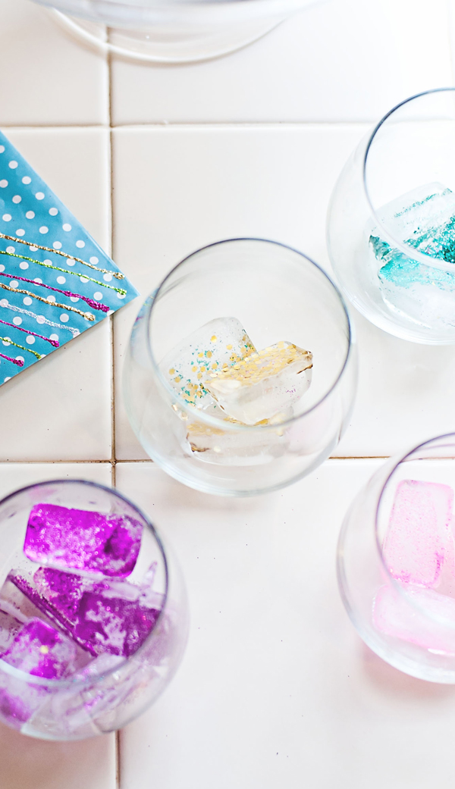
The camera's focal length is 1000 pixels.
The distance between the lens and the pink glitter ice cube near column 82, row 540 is 0.388 m.
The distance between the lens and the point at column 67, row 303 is 0.436 m.
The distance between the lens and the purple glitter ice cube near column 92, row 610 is 0.380 m.
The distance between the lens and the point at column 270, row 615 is 0.416 m.
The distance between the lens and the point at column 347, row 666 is 0.414 m.
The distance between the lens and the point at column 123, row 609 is 0.379 m.
